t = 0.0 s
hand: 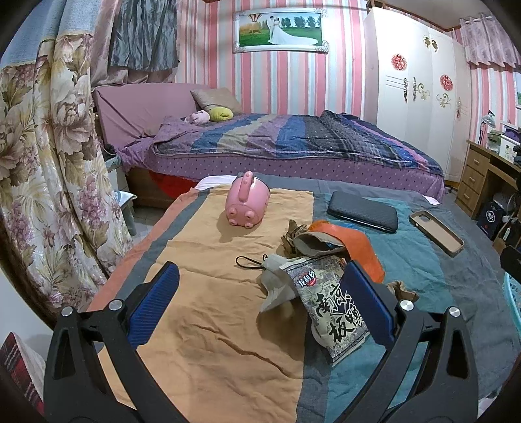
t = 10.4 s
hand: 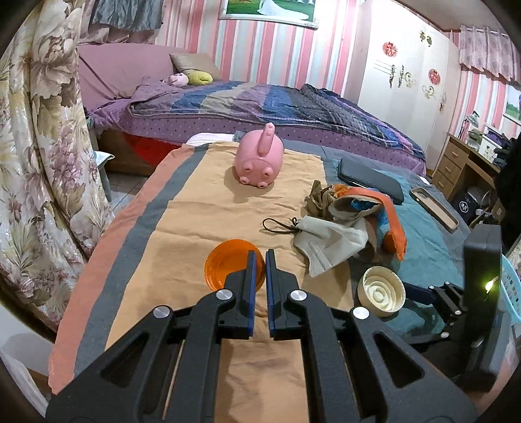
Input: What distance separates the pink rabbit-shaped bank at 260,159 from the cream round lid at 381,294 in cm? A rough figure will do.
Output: 23
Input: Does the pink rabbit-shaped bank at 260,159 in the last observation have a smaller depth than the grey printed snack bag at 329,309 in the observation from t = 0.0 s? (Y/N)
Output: N.
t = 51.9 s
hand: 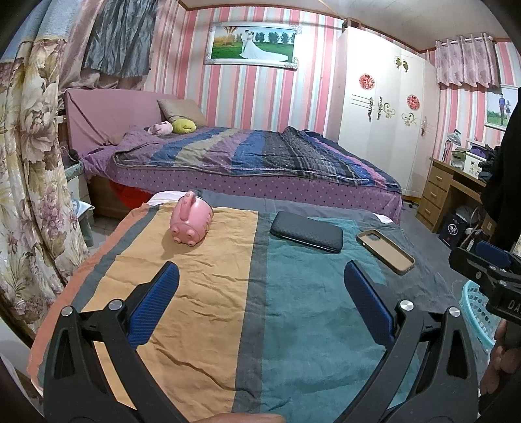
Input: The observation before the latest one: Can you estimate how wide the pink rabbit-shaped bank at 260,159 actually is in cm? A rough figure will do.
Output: 7
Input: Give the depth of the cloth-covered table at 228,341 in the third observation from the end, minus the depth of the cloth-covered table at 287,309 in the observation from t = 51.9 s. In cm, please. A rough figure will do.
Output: -8
